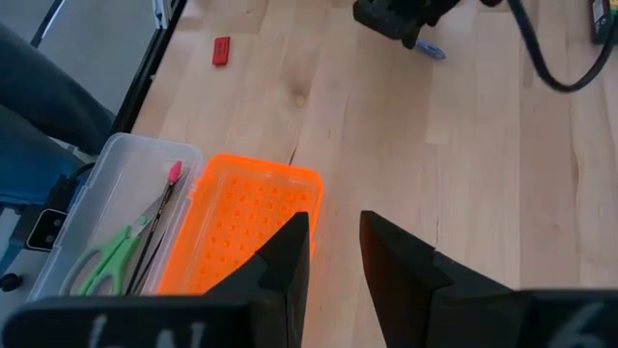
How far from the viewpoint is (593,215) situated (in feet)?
0.962

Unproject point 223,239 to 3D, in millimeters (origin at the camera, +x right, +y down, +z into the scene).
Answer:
(-92, 70, 343)

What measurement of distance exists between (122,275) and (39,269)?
132.8 cm

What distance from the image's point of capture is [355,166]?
0.351 m

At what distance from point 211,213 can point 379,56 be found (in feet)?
0.916

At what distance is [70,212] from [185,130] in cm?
15.8

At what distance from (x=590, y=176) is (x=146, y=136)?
479mm

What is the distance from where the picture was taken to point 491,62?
1.201 ft

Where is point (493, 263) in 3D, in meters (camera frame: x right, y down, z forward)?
(0.175, 0.084, 0.294)

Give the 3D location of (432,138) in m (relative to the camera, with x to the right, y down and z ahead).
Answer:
(0.137, -0.040, 0.347)

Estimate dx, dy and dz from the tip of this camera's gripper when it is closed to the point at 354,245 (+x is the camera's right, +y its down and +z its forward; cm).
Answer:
(3.7, 5.3, 21.3)

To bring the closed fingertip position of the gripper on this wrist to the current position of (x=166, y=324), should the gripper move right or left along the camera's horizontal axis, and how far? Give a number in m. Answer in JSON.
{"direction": "left", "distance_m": 0.027}

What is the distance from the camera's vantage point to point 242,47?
1.447ft

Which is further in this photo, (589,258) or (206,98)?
(206,98)

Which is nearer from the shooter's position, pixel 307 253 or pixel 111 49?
pixel 307 253

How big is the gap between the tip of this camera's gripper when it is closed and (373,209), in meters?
0.230

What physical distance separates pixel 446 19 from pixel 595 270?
0.317 m

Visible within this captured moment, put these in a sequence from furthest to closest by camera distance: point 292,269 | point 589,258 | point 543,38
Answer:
point 543,38
point 589,258
point 292,269

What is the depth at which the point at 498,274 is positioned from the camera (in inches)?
11.42

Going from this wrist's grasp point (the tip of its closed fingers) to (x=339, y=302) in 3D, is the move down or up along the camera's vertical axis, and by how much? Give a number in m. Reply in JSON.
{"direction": "down", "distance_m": 0.105}

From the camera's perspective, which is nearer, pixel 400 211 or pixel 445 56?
pixel 400 211

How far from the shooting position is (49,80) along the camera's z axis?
778 millimetres

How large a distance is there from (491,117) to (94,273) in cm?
47.1

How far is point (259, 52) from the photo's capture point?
433mm

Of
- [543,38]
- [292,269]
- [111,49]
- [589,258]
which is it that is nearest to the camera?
[292,269]

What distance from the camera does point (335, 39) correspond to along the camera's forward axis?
417mm

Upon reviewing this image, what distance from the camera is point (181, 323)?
0.036 meters
